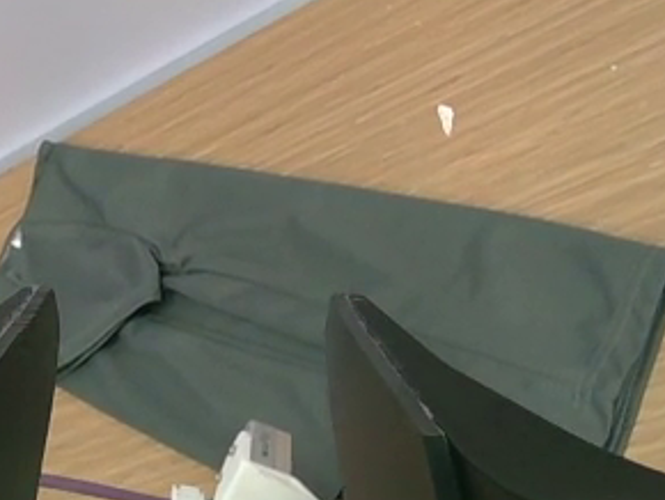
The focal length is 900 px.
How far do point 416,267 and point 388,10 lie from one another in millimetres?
242

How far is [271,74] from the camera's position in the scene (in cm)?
77.6

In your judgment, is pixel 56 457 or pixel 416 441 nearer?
pixel 416 441

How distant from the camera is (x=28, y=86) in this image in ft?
2.800

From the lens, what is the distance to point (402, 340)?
0.403 ft

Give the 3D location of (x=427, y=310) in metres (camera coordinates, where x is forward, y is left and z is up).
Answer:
(0.606, -0.060, -0.039)

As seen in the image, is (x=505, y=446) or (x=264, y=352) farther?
(x=264, y=352)

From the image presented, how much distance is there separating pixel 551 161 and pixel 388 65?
0.550 ft

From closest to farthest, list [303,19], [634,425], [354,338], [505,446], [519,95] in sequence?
1. [505,446]
2. [354,338]
3. [634,425]
4. [519,95]
5. [303,19]

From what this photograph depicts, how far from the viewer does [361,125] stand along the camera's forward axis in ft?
2.309

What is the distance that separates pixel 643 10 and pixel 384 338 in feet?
1.890

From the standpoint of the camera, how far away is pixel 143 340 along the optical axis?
0.701m

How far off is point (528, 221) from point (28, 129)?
545 millimetres

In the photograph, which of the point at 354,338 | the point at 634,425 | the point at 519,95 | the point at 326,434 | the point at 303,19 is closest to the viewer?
the point at 354,338

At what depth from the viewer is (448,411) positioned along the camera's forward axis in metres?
0.097

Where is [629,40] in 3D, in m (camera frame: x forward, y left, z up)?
(0.628, -0.197, 0.142)

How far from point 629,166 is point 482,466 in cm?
54.1

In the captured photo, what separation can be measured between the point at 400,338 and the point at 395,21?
0.644 metres

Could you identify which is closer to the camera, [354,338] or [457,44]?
[354,338]

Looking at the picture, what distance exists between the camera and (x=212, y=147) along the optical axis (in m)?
0.768

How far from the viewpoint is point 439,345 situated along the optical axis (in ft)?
1.940

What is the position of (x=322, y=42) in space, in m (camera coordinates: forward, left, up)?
(0.765, 0.010, 0.177)

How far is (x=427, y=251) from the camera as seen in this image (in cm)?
62.5
